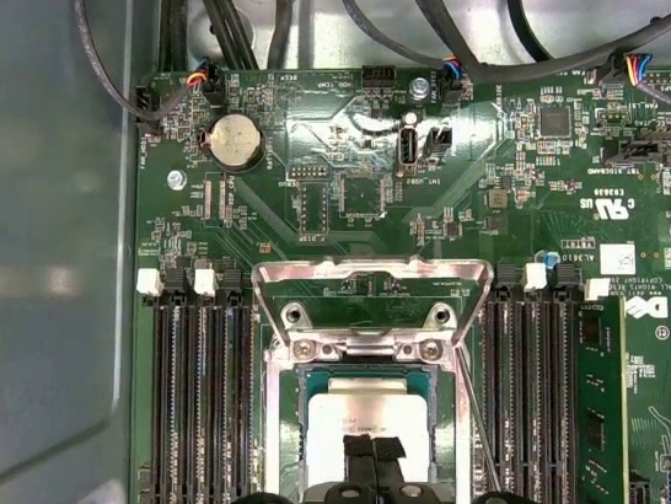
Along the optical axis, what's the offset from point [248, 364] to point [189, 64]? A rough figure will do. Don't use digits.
Three centimetres

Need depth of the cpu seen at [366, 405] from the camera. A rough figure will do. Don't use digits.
Seventeen centimetres

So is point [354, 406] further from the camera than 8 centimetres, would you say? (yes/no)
Yes

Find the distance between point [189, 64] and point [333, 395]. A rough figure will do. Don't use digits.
Fifteen centimetres

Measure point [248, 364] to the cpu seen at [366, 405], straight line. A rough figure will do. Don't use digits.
Five centimetres

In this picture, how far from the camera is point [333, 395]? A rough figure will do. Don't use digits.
Seventeen centimetres

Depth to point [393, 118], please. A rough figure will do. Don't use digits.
Nineteen centimetres

